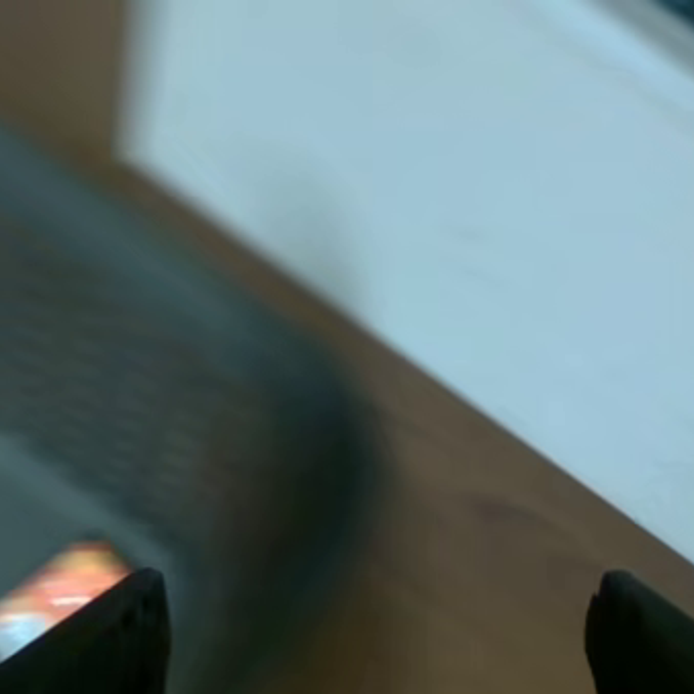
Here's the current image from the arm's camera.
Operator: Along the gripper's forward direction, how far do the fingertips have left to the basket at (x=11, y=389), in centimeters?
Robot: 32.0cm
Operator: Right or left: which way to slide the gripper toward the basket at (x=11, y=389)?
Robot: left
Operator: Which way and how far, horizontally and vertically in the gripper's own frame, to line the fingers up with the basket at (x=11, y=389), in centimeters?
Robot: left by 24.5cm and down by 13.6cm
